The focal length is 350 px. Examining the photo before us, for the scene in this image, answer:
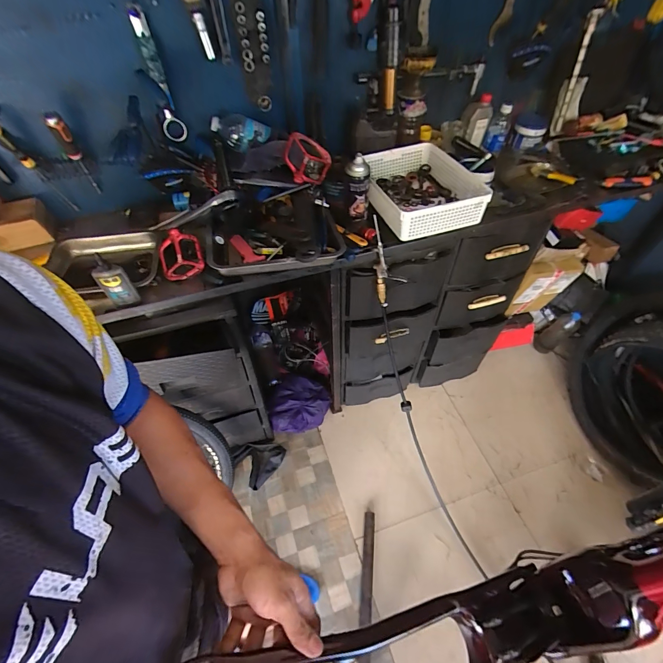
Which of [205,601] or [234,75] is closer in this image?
[205,601]

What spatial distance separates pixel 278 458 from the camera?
1.374 meters

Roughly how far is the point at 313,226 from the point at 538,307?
1251 millimetres

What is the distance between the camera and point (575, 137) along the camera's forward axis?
1139mm

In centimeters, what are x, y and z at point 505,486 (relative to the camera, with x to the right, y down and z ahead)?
(66.4, 59.2, 133.0)

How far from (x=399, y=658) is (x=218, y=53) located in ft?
5.661

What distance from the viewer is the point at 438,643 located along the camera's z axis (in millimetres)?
1087

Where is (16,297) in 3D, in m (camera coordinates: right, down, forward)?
(-0.196, -0.021, 0.216)

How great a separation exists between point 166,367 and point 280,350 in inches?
28.91

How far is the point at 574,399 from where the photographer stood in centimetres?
151.6

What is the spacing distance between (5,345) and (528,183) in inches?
49.47

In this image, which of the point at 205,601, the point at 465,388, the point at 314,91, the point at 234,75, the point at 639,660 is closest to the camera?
the point at 205,601

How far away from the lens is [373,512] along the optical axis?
127.4 cm

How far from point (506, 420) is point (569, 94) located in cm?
118.4

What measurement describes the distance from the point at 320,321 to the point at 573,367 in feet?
3.772

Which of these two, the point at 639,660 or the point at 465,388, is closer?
the point at 639,660

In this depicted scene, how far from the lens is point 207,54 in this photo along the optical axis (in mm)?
789

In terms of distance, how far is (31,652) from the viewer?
18.7cm

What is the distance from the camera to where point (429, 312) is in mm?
1120

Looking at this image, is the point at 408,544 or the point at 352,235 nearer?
the point at 352,235

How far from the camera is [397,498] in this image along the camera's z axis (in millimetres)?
1306

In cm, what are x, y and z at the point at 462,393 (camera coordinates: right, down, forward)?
(59.1, 27.9, 157.5)

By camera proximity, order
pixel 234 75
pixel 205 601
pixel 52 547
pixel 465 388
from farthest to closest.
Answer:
pixel 465 388 > pixel 234 75 > pixel 205 601 > pixel 52 547
